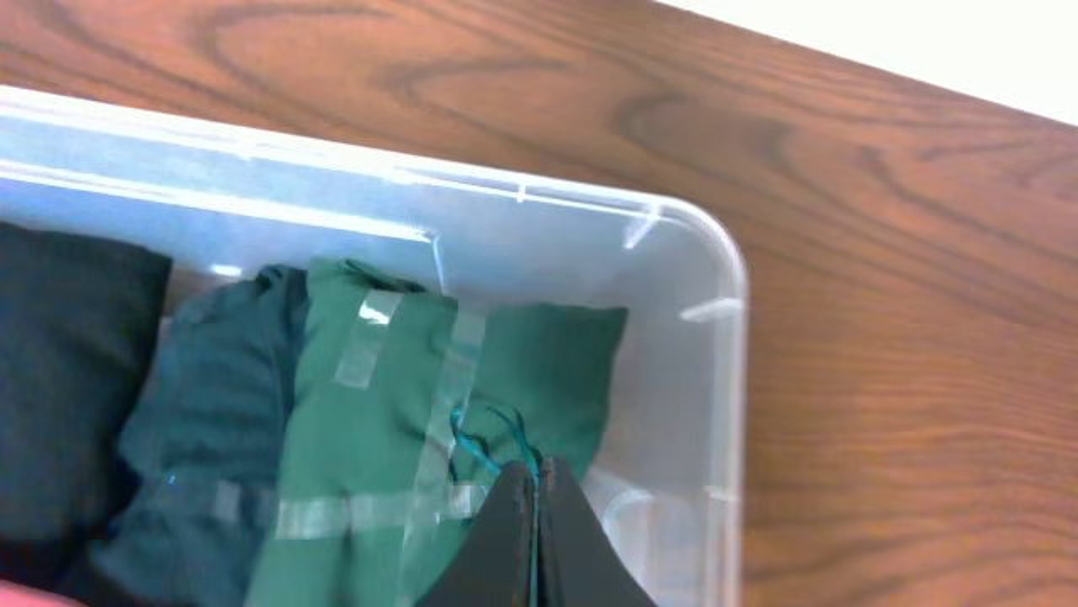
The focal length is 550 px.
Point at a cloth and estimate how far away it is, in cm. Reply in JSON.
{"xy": [85, 284], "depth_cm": 22.1}
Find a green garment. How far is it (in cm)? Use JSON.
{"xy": [357, 427], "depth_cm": 20.3}
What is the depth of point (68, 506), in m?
0.206
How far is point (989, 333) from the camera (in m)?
0.348
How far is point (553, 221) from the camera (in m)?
0.180
